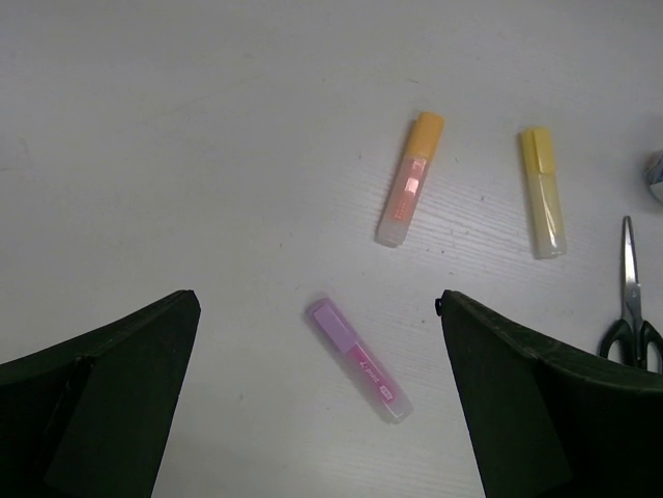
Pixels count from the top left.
What vertical direction in the picture is the yellow highlighter near (535, 139) from the purple highlighter near (323, 311), up or down?
Answer:
up
From the camera's view, to reach the orange highlighter near (427, 130), which way must the yellow highlighter near (535, 139) travel horizontally?
Answer:
left
Using the yellow highlighter near (535, 139) as the anchor, say whether the purple highlighter near (323, 311) is right or left of it in the image.
Answer:
left
which way does the orange highlighter near (427, 130) move in the image to get to the purple highlighter near (323, 311), up or down?
Answer:
down
